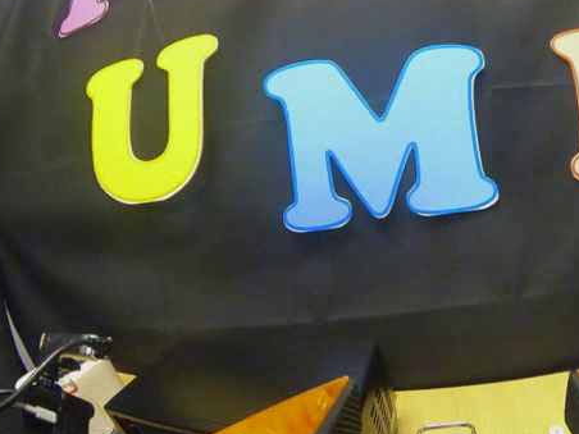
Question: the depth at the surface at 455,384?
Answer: About 64.0 cm

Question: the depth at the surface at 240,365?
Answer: About 54.3 cm

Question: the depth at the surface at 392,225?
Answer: About 64.1 cm

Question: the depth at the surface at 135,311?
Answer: About 80.7 cm

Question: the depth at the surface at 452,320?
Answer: About 62.8 cm

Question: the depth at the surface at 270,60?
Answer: About 65.4 cm

